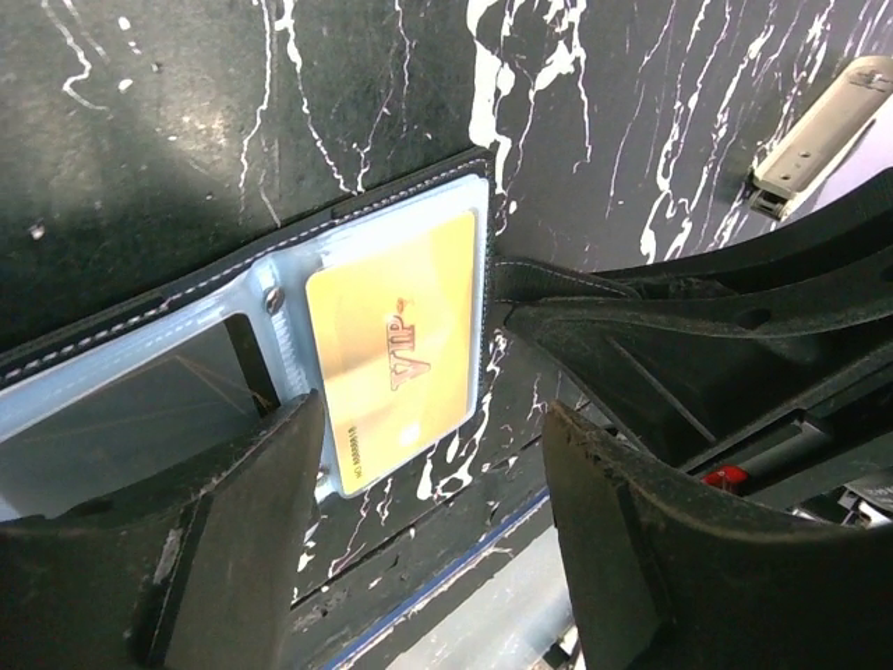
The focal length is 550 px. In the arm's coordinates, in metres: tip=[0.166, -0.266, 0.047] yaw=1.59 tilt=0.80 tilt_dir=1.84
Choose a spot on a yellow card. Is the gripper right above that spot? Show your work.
Yellow card: at (392, 314)
Going straight down, the gripper lands at: (383, 372)
Gap right in the picture ≈ 0.004 m
Gap up in the picture ≈ 0.019 m
Picture right, in the arm's axes = (cos(yaw), sin(yaw)) = (cos(1.59), sin(1.59)) = (-0.019, 1.000)
Picture up, in the arm's axes = (-sin(yaw), cos(yaw)) = (-1.000, -0.019)
Move = gap right × picture right + gap up × picture up = 0.004 × (-0.019, 1.000) + 0.019 × (-1.000, -0.019) = (-0.019, 0.004) m
New position = tip + move = (0.166, -0.266) + (-0.019, 0.004) = (0.147, -0.262) m
Distance to move = √((-0.019)² + 0.004²) = 0.019 m
Lined up (within 0.02 m)? 0.019 < 0.02, so yes
